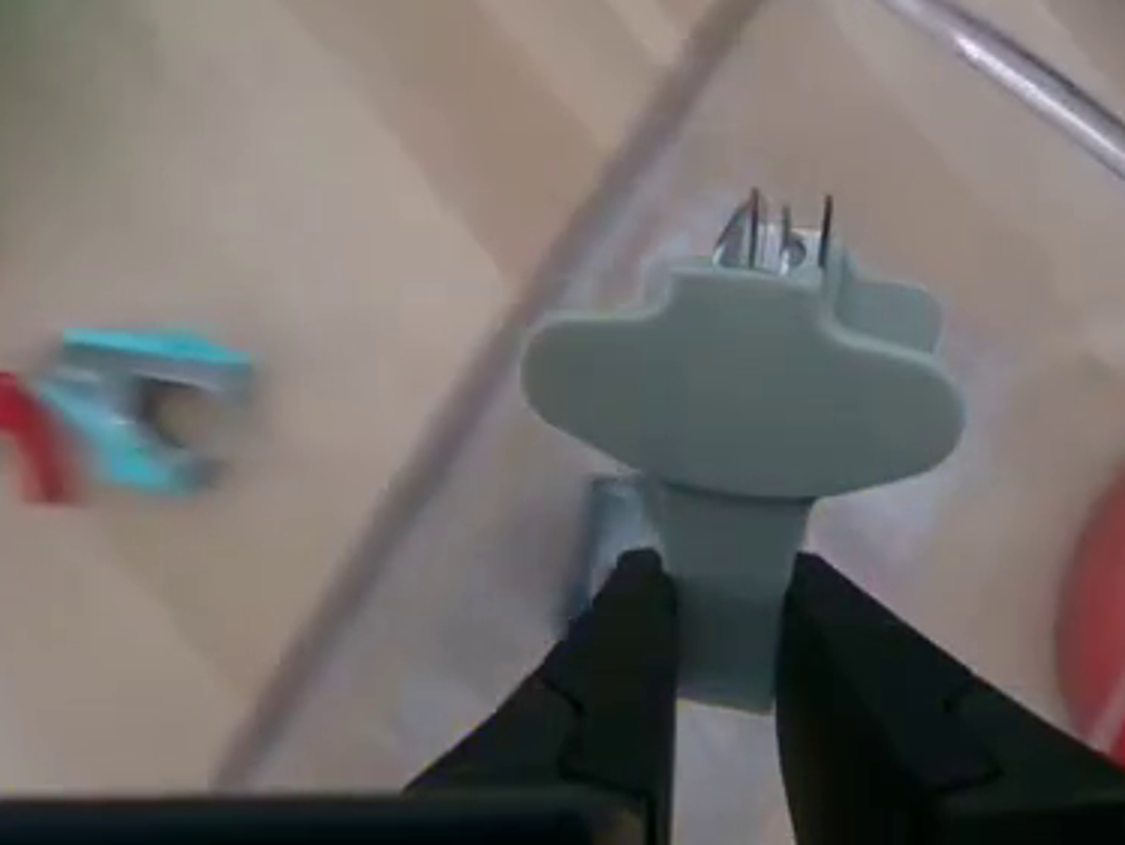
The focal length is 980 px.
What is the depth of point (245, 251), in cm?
29.0
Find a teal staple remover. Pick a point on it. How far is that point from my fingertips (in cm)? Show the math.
Where the fingertips would meet: at (732, 603), depth: about 10.9 cm
Teal staple remover: at (115, 371), depth: about 27.0 cm
Forward = object depth - fingertip depth = 27.0 - 10.9 = 16.1 cm
Right of the fingertips: about -15.6 cm
Down from the fingertips: about -3.7 cm
Straight-line distance = sqrt(forward^2 + right^2 + down^2) = sqrt(16.1^2 + (-15.6)^2 + (-3.7)^2) = 22.7 cm
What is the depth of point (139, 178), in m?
0.286
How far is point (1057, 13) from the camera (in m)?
0.340
